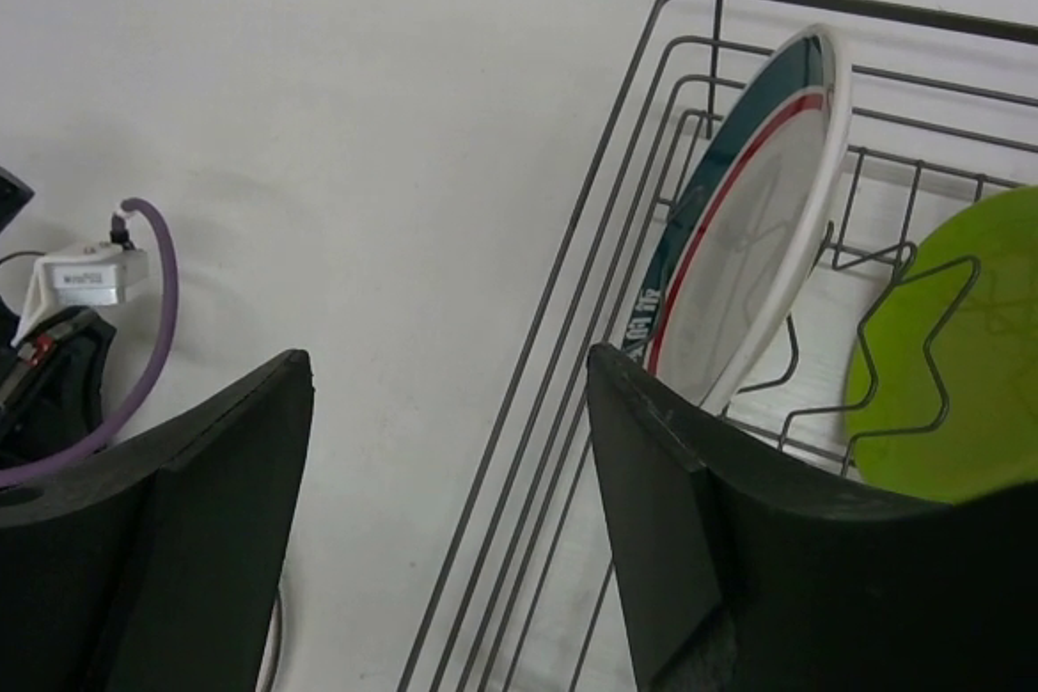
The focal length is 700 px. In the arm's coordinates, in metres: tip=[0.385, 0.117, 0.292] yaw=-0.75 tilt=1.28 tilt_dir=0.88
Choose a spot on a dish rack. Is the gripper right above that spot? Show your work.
Dish rack: at (524, 611)
Going straight down, the gripper lands at: (565, 489)
Gap right in the image ≈ -0.026 m
Gap up in the image ≈ -0.061 m
Image right, in the arm's axes = (cos(yaw), sin(yaw)) = (cos(-0.75), sin(-0.75)) = (0.732, -0.682)
Image up, in the arm's axes = (-sin(yaw), cos(yaw)) = (0.682, 0.732)
Move = gap right * image right + gap up * image up = -0.026 * (0.732, -0.682) + (-0.061) * (0.682, 0.732) = (-0.061, -0.027) m
New position = tip + move = (0.385, 0.117) + (-0.061, -0.027) = (0.324, 0.090) m
Length of the move = sqrt((-0.061)^2 + (-0.027)^2) = 0.067 m
Lined up (within 0.02 m)? 0.067 >= 0.02, so no
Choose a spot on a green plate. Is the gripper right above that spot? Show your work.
Green plate: at (985, 444)
Going straight down, the gripper lands at: (565, 489)
Gap right in the image ≈ 0.168 m
Gap up in the image ≈ 0.001 m
Image right, in the arm's axes = (cos(yaw), sin(yaw)) = (cos(-0.75), sin(-0.75)) = (0.732, -0.682)
Image up, in the arm's axes = (-sin(yaw), cos(yaw)) = (0.682, 0.732)
Move = gap right * image right + gap up * image up = 0.168 * (0.732, -0.682) + 0.001 * (0.682, 0.732) = (0.124, -0.114) m
New position = tip + move = (0.385, 0.117) + (0.124, -0.114) = (0.509, 0.003) m
Length of the move = sqrt(0.124^2 + (-0.114)^2) = 0.168 m
Lined up (within 0.02 m)? 0.168 >= 0.02, so no
